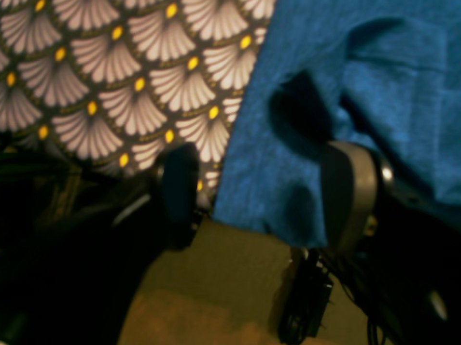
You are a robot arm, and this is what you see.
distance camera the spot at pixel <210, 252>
~93.4cm

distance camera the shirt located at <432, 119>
~12.6cm

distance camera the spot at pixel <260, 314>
~94.0cm

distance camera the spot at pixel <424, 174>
~12.5cm

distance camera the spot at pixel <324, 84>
~11.7cm

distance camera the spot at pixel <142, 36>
~13.9cm

